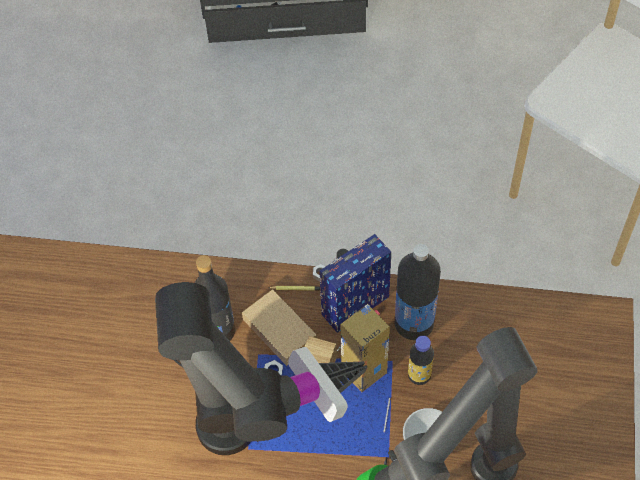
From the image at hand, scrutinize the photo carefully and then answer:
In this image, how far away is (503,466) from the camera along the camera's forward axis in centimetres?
228.2

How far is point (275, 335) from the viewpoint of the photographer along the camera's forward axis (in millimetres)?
2533

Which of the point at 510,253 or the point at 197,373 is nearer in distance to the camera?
the point at 197,373

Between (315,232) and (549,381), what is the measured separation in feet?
4.118

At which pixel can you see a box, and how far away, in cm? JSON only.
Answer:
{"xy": [277, 325], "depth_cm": 254.6}

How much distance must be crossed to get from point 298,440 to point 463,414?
22.75 inches

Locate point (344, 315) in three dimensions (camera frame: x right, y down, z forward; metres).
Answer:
(0.053, 0.164, 2.529)

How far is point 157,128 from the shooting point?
382.6 centimetres

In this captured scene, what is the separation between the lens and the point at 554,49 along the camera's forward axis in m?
3.961

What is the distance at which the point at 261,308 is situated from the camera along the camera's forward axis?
2.569 m

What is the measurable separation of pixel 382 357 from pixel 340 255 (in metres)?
0.256

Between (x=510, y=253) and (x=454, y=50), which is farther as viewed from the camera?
(x=454, y=50)

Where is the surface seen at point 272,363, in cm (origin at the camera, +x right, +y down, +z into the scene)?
(-10.3, 26.7, 251.6)

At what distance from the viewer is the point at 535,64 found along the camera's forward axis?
3928 millimetres

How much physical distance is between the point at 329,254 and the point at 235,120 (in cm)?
60.3

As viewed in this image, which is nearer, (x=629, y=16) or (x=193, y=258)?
(x=193, y=258)

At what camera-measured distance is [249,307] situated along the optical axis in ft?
8.434

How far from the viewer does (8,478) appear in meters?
2.416
